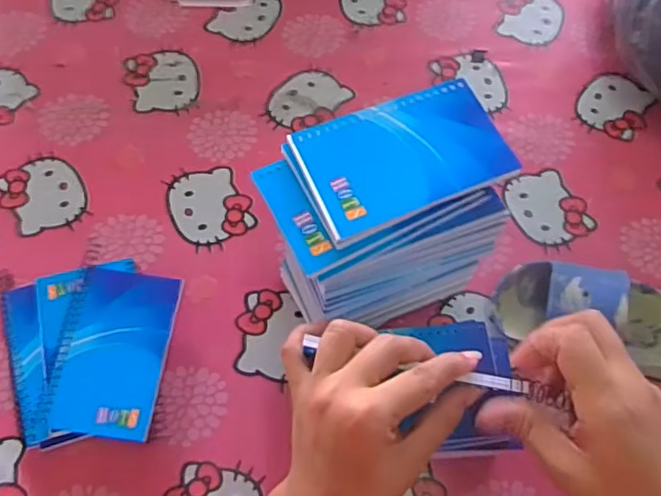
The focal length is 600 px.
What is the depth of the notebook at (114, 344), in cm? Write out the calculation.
Edges: (129, 272), (96, 437)
Real span ≈ 13.3 cm
Apparent span = √((129 - 96)² + (437 - 272)²) = 168 px
Distance from the camera = focal length × real span / apparent span = 600 × 13.3 / 168 = 47.5 cm
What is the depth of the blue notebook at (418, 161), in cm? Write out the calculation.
Edges: (310, 193), (490, 118)
Real span ≈ 12.6 cm
Apparent span = √((490 - 310)² + (193 - 118)²) = 195 px
Distance from the camera = focal length × real span / apparent span = 600 × 12.6 / 195 = 38.8 cm
